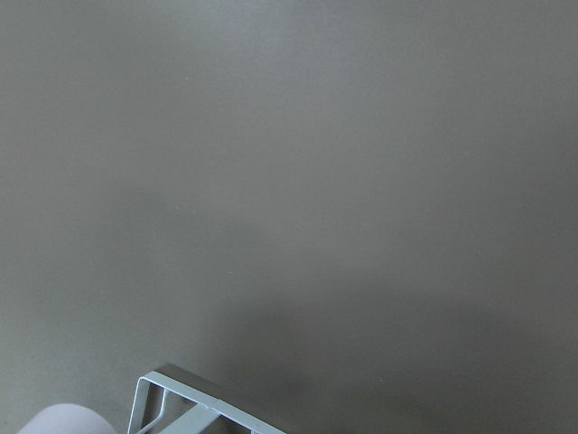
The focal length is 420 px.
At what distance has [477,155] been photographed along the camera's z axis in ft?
0.874

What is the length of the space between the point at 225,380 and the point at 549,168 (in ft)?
0.881

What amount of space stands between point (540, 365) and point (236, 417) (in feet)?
0.679

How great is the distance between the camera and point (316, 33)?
0.304 m

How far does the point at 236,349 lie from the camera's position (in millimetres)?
323

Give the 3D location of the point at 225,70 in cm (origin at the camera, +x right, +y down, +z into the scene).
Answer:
(-5.0, -11.7, 32.9)

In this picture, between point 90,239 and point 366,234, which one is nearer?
point 366,234

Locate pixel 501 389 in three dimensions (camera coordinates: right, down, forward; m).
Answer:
(0.132, 0.105, 0.260)

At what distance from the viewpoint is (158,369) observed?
1.141ft

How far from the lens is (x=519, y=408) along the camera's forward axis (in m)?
0.256

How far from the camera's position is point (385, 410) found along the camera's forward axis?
0.284 metres

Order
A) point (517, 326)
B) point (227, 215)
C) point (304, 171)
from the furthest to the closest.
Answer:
point (227, 215) > point (304, 171) > point (517, 326)

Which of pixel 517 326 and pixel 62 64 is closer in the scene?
pixel 517 326

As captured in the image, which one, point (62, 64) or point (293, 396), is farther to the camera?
point (62, 64)

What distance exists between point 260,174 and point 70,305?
0.219m

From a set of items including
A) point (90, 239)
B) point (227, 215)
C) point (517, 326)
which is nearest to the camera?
point (517, 326)

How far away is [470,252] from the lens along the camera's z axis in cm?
26.7

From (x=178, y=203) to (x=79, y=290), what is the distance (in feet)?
0.428

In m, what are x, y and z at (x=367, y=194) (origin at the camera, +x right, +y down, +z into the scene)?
(0.054, -0.017, 0.290)

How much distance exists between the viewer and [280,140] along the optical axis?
0.312 metres

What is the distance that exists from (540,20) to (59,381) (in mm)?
474

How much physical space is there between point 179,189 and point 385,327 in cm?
19.2

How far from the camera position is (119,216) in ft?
1.191
